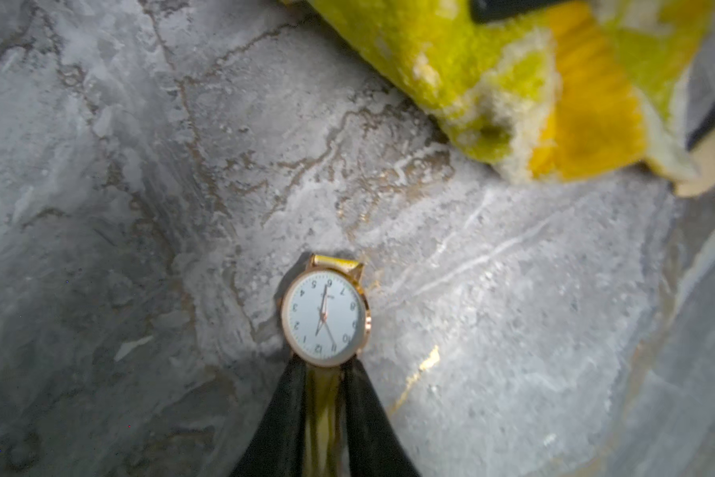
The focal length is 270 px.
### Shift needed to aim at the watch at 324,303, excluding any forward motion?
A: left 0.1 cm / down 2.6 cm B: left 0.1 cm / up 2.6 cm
B

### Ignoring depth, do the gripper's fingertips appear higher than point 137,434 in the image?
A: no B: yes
B

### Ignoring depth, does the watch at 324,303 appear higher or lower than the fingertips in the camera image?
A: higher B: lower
A

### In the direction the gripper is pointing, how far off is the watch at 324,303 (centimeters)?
0.6 cm

